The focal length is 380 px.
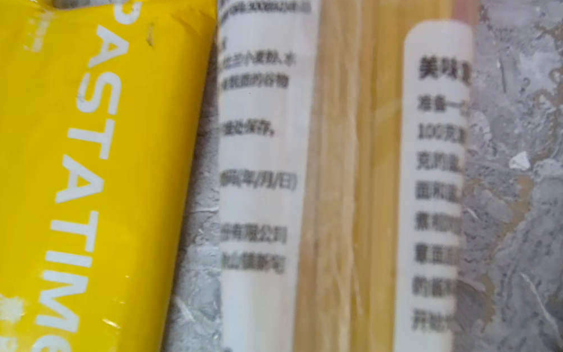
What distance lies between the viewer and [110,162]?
136mm

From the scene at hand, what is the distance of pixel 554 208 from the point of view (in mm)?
109

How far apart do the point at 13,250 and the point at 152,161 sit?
5.6cm

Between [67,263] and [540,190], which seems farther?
[67,263]

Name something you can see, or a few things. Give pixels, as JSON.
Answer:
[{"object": "red-ended bag", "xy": [337, 156]}]

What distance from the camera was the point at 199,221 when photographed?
0.15 m

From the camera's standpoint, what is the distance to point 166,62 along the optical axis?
0.463ft

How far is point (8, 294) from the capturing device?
139mm

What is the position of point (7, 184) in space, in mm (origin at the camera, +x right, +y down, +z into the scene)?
(-98, 4, 151)

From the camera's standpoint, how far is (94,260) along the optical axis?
135 millimetres

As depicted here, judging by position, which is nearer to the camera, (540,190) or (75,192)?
(540,190)

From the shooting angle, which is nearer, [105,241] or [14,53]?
[105,241]

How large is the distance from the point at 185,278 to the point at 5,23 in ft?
0.43

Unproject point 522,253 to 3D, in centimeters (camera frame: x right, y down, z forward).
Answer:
(7.7, 2.3, 11.0)

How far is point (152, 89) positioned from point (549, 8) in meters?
0.14

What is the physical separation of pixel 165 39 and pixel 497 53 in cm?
11.6

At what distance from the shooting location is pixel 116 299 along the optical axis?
13.3 cm

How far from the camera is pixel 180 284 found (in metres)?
0.15
